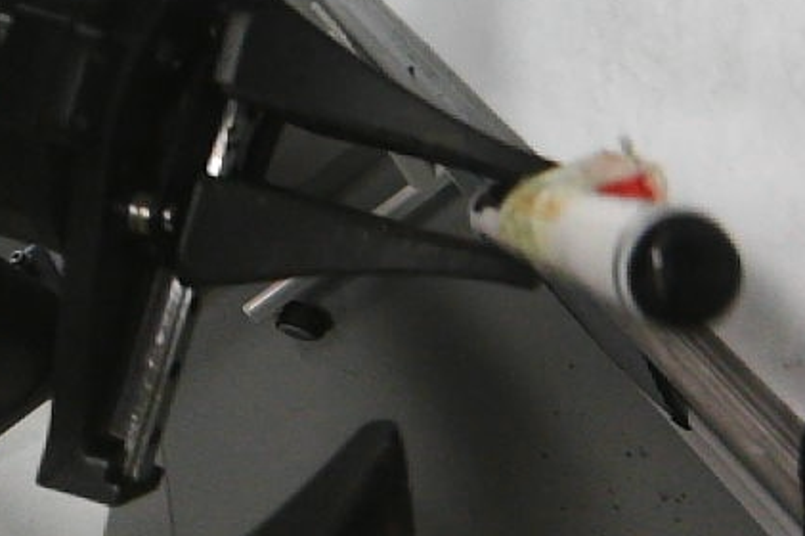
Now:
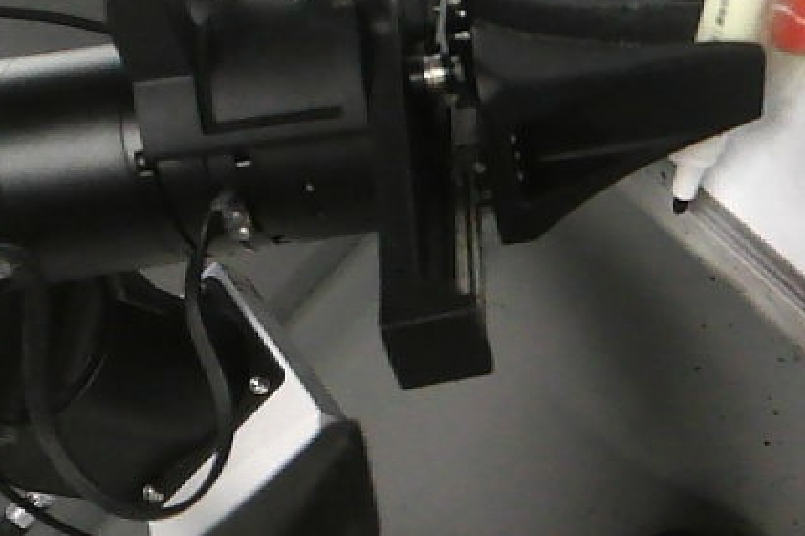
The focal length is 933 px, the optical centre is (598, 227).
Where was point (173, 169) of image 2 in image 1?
moved
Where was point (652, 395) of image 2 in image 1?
[496, 479]
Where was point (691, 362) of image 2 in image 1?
[539, 449]
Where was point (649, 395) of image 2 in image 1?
[492, 479]
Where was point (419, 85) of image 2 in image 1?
moved
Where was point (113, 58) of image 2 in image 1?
moved
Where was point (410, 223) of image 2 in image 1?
moved
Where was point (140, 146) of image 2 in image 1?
moved
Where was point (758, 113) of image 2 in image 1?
moved
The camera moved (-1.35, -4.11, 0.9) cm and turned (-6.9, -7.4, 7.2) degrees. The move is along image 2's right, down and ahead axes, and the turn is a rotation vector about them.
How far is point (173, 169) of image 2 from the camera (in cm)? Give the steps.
In image 1: it moved, so can't triangulate
Estimated depth ≈ 20.9 cm
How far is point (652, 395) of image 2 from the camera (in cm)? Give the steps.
In image 1: (496, 479)
Lens distortion: small
With the camera's turn undone = (496, 479) rotated by (6.9, 7.4, -7.2) degrees = (642, 364)
Parallax in y = 364 - 395 = -31 px
Pixels from centre = 364 - 227 = 137 px
Depth = (focal length · move down - pixels from centre · move ahead) / parallax = (933 · (-4.11) - 137 · 0.9) / (-31) = (-3834.63 - 123.3) / (-31) = -3957.93 / (-31) = 127.7 cm
